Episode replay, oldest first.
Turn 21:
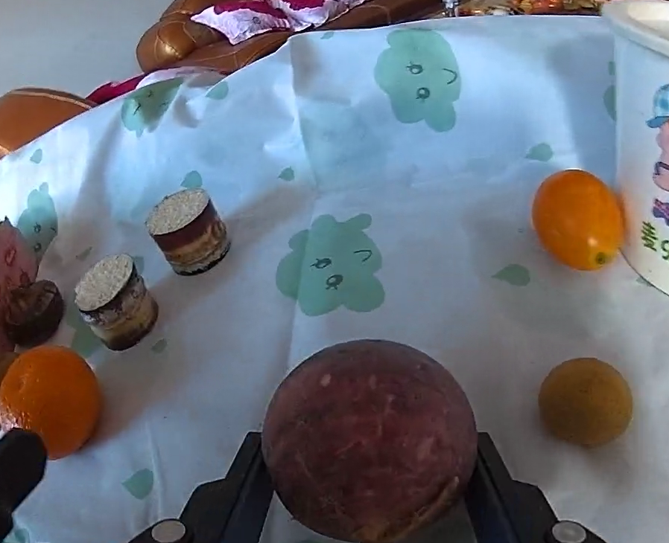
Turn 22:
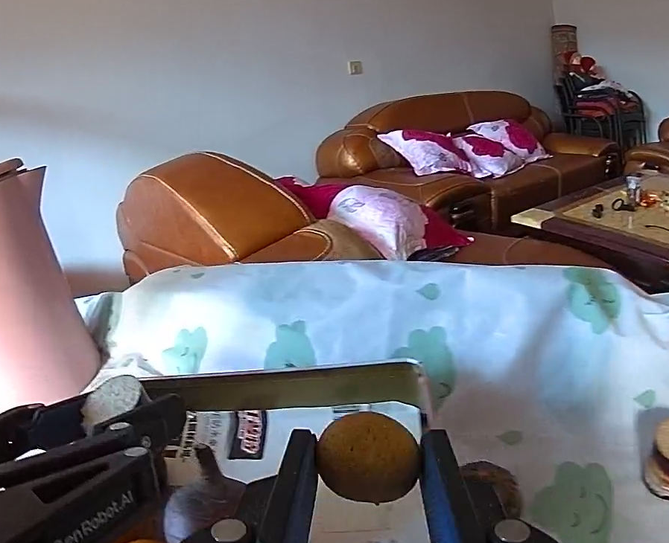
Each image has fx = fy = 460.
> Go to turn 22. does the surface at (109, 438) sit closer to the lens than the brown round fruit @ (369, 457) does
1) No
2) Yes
1
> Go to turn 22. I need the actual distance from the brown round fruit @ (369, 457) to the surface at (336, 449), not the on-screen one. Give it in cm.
0.9 centimetres
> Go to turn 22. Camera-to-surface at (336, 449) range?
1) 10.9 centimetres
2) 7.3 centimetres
1
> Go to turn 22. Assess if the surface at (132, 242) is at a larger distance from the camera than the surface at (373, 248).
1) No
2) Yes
2
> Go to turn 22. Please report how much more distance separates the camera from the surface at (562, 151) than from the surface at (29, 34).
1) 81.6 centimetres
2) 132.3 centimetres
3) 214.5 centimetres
2
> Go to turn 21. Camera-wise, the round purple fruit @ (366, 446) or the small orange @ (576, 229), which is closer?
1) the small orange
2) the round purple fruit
2
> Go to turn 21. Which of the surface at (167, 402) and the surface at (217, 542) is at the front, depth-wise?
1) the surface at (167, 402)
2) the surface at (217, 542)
2
